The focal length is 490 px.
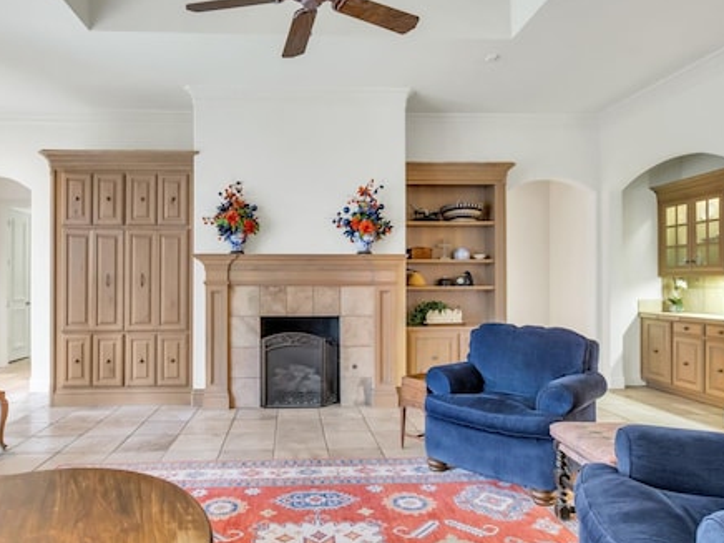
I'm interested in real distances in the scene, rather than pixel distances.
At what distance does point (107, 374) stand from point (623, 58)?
5585mm

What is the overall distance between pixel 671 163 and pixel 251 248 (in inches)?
190

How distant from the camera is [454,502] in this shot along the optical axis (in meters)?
2.76

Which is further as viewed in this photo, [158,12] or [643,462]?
[158,12]

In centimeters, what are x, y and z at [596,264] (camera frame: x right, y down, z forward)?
(263, -7, 592)

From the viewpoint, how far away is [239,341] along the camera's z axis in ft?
15.5

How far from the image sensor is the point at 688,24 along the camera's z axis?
394 cm

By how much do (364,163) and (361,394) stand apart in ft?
7.47

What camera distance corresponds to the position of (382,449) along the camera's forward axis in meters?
3.62

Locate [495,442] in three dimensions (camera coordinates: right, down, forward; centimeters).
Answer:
(74, 96, 285)

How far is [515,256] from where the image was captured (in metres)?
6.79

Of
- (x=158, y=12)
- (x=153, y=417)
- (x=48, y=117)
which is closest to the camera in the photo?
(x=158, y=12)

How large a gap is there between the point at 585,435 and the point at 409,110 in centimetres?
403

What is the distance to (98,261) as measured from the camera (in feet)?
15.8

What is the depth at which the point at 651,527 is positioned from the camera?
1517 mm

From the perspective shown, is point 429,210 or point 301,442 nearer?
point 301,442

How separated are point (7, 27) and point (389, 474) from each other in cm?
416

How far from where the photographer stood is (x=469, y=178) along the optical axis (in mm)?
5544

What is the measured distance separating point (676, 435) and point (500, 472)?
1073 mm

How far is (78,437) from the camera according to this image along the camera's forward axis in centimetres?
369

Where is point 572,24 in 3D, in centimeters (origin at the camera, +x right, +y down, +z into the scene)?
(151, -181, 383)

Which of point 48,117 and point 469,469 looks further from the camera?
point 48,117

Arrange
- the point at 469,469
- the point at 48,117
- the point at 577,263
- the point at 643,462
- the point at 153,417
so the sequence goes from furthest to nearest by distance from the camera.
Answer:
the point at 577,263 > the point at 48,117 > the point at 153,417 > the point at 469,469 > the point at 643,462
